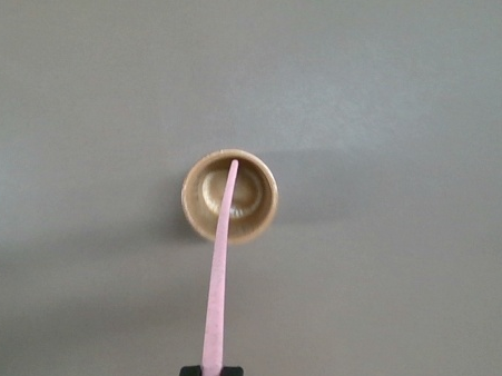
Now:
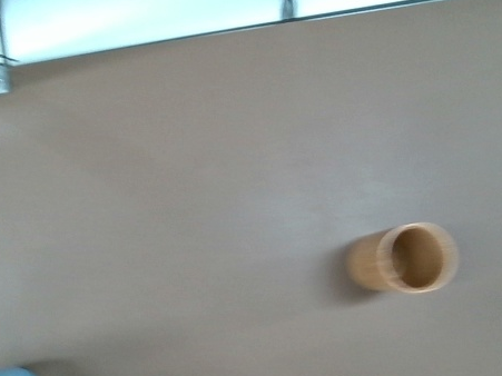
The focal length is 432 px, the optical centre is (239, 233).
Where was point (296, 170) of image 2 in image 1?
[137, 67]
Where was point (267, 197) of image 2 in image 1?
[98, 102]
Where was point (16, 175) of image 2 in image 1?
out of view
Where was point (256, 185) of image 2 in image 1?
[84, 85]
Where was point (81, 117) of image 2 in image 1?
out of view
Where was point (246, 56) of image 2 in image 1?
out of view
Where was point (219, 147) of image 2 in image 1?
[35, 32]
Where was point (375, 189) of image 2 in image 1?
[241, 96]
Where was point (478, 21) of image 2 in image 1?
out of view
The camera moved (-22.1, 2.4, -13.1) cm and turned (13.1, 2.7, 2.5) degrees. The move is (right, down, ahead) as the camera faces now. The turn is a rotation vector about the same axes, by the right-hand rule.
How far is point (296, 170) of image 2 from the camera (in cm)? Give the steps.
Same point in image 1: (137, 67)
Lens distortion: small
Corrected for the turn = (137, 67) rotated by (-13.1, -2.7, -2.5) degrees = (117, 176)
Shift in x = 117 − 296 = -179 px
Pixels from centre = 117 − 239 = -122 px
Depth = (focal length × move right − pixels from centre × move ahead) ÷ shift = (432 × (-22.1) − (-122) × (-13.1)) ÷ (-179) = (-9547.2 − 1598.2) ÷ (-179) = -11145.4 ÷ (-179) = 62.3 cm
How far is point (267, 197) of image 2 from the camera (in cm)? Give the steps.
Same point in image 1: (98, 102)
Lens distortion: small
Corrected for the turn = (98, 102) rotated by (-13.1, -2.7, -2.5) degrees = (78, 210)
Shift in x = 78 − 267 = -189 px
Pixels from centre = 78 − 239 = -161 px
Depth = (focal length × move right − pixels from centre × move ahead) ÷ shift = (432 × (-22.1) − (-161) × (-13.1)) ÷ (-189) = (-9547.2 − 2109.1) ÷ (-189) = -11656.3 ÷ (-189) = 61.7 cm
